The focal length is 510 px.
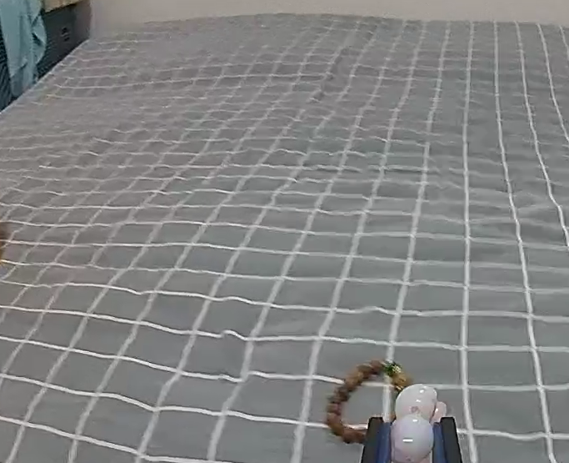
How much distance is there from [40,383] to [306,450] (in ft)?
0.69

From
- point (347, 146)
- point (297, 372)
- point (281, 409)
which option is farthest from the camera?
point (347, 146)

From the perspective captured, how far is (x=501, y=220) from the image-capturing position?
47.2cm

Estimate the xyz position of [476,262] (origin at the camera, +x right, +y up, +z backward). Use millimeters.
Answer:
(162, -25, -415)

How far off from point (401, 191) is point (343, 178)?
0.07 m

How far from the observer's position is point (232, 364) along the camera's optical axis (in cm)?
34.1

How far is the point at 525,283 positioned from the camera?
384mm

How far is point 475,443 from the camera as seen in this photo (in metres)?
0.26

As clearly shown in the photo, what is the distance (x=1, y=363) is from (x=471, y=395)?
0.36m

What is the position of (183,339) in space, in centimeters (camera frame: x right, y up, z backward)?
(-7.6, -7.6, -36.7)

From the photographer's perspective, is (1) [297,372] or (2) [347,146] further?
(2) [347,146]

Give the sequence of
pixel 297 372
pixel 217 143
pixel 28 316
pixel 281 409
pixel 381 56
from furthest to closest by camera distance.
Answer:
1. pixel 381 56
2. pixel 217 143
3. pixel 28 316
4. pixel 297 372
5. pixel 281 409

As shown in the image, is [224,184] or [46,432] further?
[224,184]

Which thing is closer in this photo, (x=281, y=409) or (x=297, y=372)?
(x=281, y=409)

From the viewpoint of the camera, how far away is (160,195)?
580 millimetres

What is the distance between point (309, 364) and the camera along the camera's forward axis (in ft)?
1.08

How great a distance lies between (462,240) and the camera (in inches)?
17.53

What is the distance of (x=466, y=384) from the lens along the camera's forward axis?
0.30 m

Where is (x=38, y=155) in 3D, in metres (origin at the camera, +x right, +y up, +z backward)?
(-0.403, 0.132, -0.762)

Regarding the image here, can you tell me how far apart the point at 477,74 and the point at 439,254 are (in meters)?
0.53

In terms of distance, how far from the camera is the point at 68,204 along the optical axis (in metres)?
0.60

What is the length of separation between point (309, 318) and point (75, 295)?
0.21 meters

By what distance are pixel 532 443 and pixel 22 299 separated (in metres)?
0.43
